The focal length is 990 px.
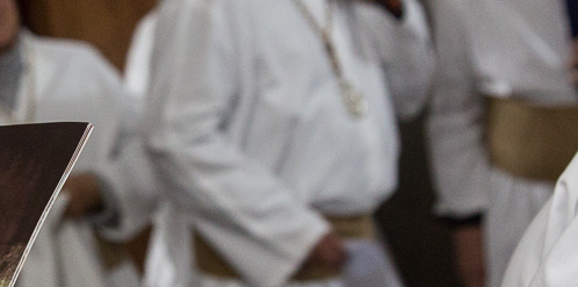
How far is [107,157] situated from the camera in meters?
2.59

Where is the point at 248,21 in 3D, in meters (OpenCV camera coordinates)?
(-0.10, -0.30, 2.44)

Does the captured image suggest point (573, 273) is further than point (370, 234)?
No

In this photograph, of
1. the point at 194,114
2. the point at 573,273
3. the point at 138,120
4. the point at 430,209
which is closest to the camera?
the point at 573,273

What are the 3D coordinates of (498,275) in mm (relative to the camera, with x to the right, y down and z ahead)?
(571, 362, 2805)

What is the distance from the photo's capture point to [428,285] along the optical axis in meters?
4.05

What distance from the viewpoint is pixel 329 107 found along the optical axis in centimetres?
244

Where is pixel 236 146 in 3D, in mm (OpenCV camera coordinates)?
(-128, 8, 2389)

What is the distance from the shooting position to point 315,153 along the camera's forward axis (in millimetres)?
2427

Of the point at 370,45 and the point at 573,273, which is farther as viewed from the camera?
the point at 370,45

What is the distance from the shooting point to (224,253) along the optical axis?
242cm

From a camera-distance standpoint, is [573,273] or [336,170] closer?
[573,273]

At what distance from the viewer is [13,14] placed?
2.56 meters

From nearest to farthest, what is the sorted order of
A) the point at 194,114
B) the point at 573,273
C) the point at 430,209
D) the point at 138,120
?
the point at 573,273, the point at 194,114, the point at 138,120, the point at 430,209

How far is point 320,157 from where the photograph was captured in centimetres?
243

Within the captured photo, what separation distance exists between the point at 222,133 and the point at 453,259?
6.40 feet

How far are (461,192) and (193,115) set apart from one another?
95 centimetres

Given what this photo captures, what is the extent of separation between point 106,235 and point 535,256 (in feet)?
5.65

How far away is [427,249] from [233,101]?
6.05 ft

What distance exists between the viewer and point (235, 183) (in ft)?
7.69

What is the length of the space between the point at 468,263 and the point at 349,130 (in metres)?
0.79

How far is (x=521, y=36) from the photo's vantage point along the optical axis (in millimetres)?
2786

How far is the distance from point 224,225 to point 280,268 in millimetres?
176
